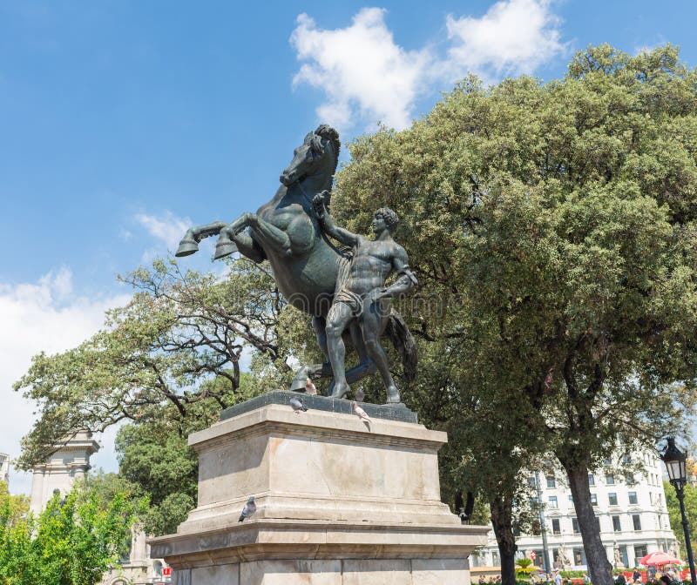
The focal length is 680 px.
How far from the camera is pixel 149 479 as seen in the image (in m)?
35.3

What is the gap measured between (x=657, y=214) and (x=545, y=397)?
8.04 meters

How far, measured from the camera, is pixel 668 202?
667 inches

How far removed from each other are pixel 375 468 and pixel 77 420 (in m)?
19.2

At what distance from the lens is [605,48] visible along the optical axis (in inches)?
806

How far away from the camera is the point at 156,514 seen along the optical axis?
96.8ft

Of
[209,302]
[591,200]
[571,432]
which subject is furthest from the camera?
[209,302]

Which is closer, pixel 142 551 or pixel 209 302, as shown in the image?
pixel 209 302

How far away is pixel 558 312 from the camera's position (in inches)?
699

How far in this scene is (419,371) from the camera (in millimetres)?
24188

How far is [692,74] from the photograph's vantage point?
63.0ft

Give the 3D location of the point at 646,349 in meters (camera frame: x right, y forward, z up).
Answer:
(8.09, 18.34, -1.55)

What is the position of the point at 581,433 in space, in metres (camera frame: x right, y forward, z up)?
(6.54, 18.98, -3.97)

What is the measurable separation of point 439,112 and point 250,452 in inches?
549

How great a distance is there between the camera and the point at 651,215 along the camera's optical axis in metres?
15.0

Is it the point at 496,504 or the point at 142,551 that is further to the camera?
the point at 142,551

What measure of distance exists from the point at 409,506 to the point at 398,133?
13.5 m

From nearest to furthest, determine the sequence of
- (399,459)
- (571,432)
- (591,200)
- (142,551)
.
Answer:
1. (399,459)
2. (591,200)
3. (571,432)
4. (142,551)

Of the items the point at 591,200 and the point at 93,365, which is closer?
the point at 591,200

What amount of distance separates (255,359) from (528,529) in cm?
1412

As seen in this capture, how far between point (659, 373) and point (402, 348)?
12751 mm

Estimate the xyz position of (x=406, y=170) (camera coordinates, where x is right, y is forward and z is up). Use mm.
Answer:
(1548, 18078, 3271)

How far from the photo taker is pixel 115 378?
23.6 meters
